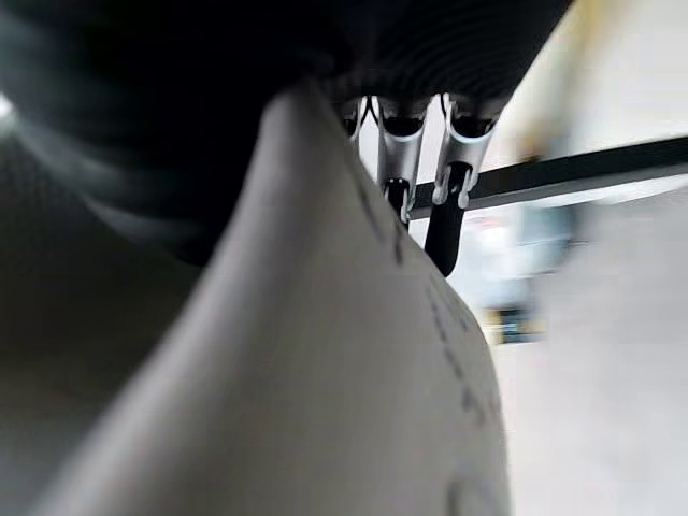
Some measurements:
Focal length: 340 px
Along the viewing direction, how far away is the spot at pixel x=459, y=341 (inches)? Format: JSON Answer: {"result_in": 2.9}
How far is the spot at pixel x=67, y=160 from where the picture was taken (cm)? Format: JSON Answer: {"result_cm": 4.7}
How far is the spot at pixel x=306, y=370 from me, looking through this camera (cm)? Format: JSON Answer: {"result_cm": 4.5}
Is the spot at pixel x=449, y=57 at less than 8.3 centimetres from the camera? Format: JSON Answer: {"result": true}
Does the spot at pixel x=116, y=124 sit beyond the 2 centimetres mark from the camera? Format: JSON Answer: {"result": true}
